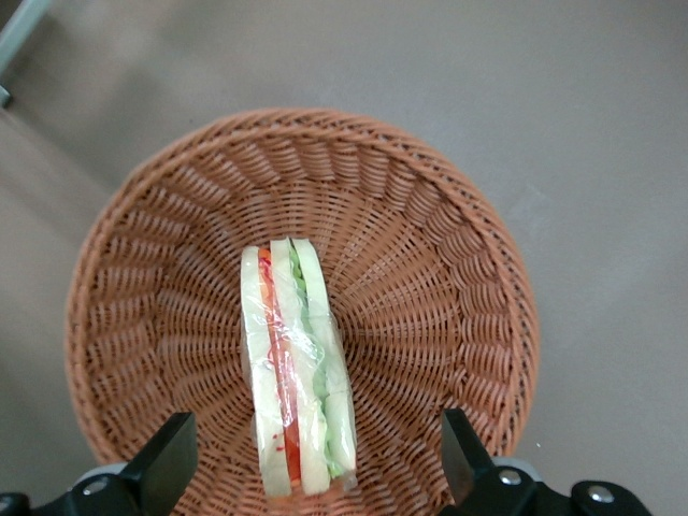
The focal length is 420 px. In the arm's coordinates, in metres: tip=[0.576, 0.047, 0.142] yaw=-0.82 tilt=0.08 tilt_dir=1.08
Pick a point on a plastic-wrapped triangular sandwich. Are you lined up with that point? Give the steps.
Plastic-wrapped triangular sandwich: pixel (294, 372)
Spot straight below the gripper: (327, 351)
Offset right in the image ≈ -0.017 m
Offset up in the image ≈ -0.008 m
Image right, in the arm's axes = (cos(yaw), sin(yaw)) = (cos(-0.82), sin(-0.82)) = (0.682, -0.731)
Image up, in the arm's axes = (-sin(yaw), cos(yaw)) = (0.731, 0.682)
Move = offset right × image right + offset up × image up = -0.017 × (0.682, -0.731) + (-0.008) × (0.731, 0.682) = (-0.017, 0.007) m
New position = tip + move = (0.576, 0.047) + (-0.017, 0.007) = (0.559, 0.054) m
Distance to move = √((-0.017)² + 0.007²) = 0.018 m
Lined up (within 0.02 m)? 0.018 < 0.02, so yes
